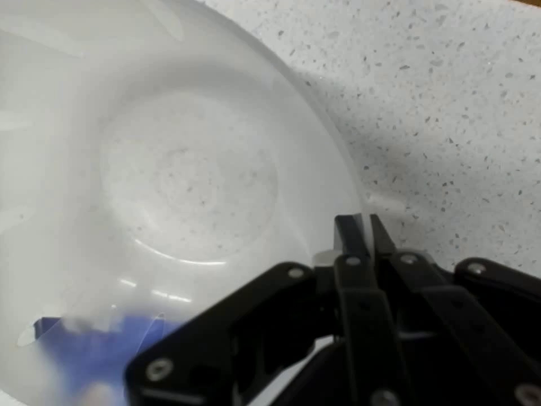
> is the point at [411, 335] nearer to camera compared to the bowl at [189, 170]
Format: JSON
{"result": true}
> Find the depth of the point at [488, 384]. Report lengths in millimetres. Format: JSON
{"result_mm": 72}
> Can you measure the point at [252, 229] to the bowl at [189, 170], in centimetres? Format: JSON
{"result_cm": 4.9}
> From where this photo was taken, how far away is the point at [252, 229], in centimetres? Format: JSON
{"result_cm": 24.2}
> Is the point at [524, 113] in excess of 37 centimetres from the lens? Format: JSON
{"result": false}
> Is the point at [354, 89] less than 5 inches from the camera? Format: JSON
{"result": false}
